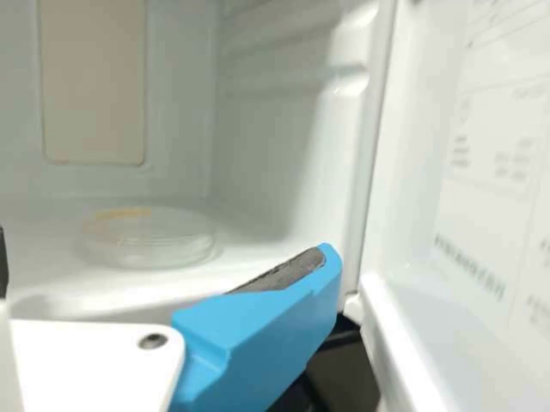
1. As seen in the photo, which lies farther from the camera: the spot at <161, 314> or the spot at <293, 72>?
The spot at <293, 72>.
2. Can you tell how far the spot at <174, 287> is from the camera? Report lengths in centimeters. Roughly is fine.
23 cm.
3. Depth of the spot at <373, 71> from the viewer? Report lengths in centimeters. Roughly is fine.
26 cm.
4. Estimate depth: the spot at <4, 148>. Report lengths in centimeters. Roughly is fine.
38 cm.
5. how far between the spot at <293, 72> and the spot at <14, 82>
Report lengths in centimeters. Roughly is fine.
27 cm.
